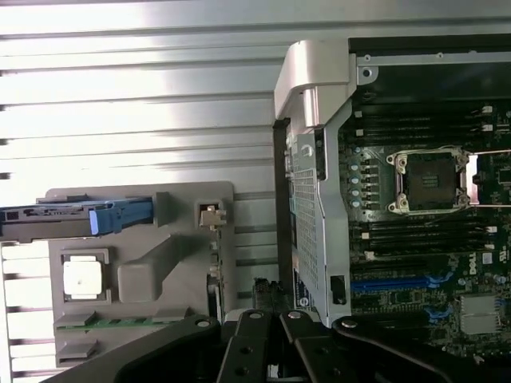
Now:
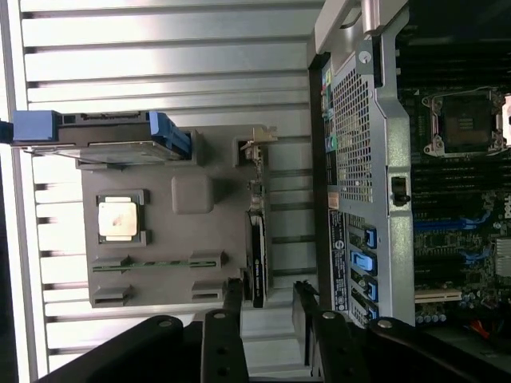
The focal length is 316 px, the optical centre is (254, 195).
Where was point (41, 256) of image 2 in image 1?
[8, 312]
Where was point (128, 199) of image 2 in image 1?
[93, 258]
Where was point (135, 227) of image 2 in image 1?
[100, 286]
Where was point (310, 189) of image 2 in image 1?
[275, 245]
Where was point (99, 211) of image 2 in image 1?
[64, 270]
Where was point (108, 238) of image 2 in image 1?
[73, 297]
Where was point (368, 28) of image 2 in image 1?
[309, 124]
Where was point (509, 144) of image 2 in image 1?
[473, 202]
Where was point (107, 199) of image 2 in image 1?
[72, 258]
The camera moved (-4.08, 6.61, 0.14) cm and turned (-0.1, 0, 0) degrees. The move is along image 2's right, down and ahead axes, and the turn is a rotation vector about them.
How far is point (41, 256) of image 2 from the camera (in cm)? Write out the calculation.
Same point in image 1: (8, 312)
Lens distortion: small
With the camera's turn undone = (8, 312) rotated by (0.1, 0, 0) degrees = (8, 311)
Shift in y = 311 - 256 = 55 px
Pixels from centre = 311 - 195 = 116 px
Depth = (focal length * move down - pixels from centre * move ahead) / shift = (316 * 6.61 - 116 * 0.14) / 55 = (2088.76 - 16.24) / 55 = 2072.52 / 55 = 37.7 cm
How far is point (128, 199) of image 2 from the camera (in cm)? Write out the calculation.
Same point in image 1: (93, 258)
Lens distortion: small
With the camera's turn undone = (93, 258) rotated by (0.1, 0, 0) degrees = (93, 257)
Shift in y = 257 - 199 = 58 px
Pixels from centre = 257 - 195 = 62 px
Depth = (focal length * move down - pixels from centre * move ahead) / shift = (316 * 6.61 - 62 * 0.14) / 58 = (2088.76 - 8.68) / 58 = 2080.08 / 58 = 35.9 cm
